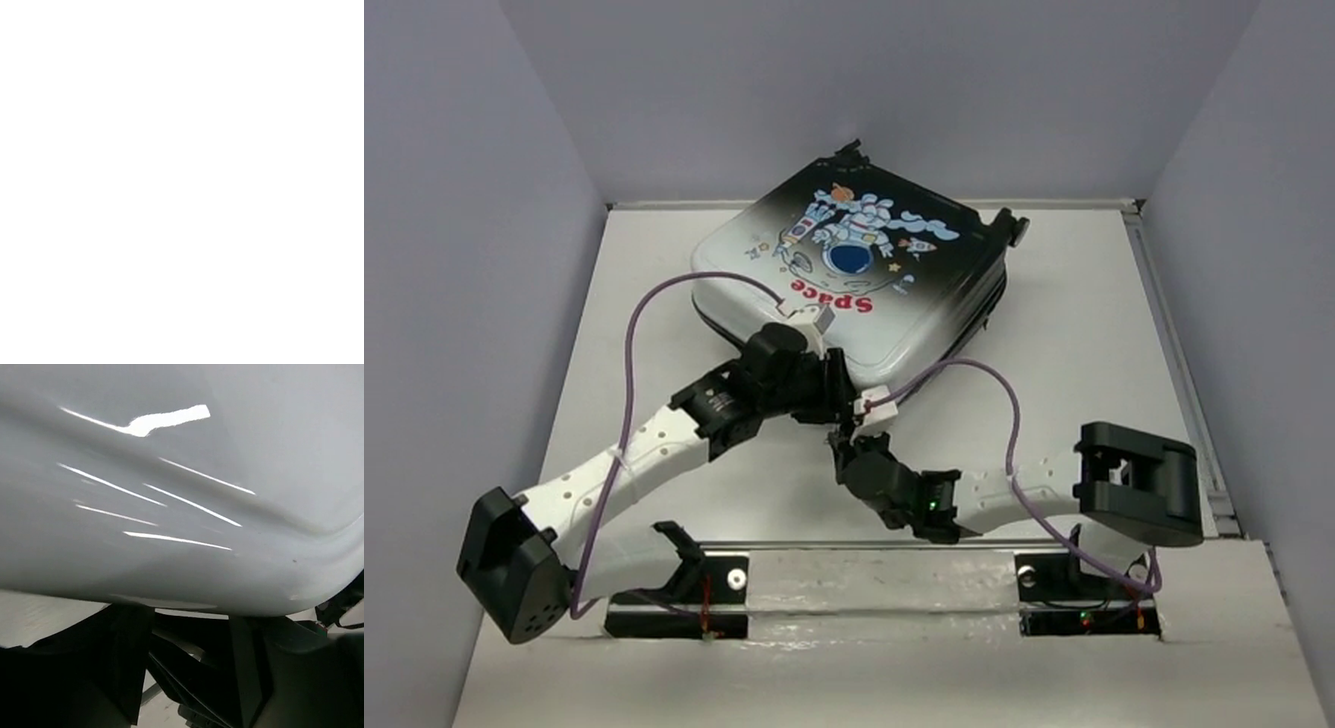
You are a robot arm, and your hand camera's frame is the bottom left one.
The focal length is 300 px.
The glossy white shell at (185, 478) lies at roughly 8 cm from the camera.
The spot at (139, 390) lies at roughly 7 cm from the camera.
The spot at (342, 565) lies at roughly 10 cm from the camera.
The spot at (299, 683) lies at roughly 7 cm from the camera.
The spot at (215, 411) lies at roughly 8 cm from the camera.
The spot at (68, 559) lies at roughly 7 cm from the camera.
